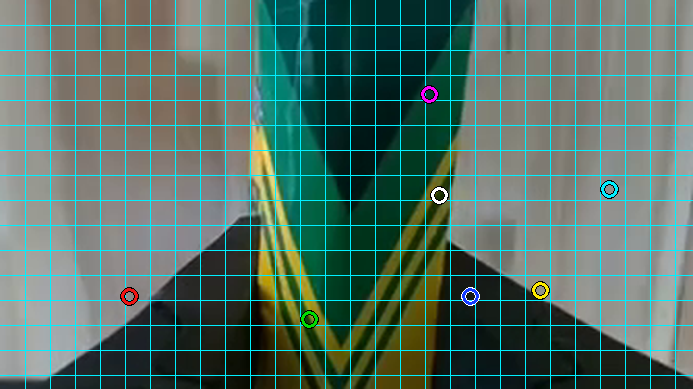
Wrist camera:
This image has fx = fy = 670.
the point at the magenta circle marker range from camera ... 0.068 meters
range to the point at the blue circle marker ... 0.079 meters
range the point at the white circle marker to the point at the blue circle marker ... 0.014 meters
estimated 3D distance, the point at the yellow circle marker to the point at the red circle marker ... 0.112 meters
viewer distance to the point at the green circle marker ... 0.075 meters
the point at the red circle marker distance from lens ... 0.181 meters
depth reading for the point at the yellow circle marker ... 0.190 meters
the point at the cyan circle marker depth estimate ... 0.183 meters
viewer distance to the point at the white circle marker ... 0.073 meters
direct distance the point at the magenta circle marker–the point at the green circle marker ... 0.028 meters
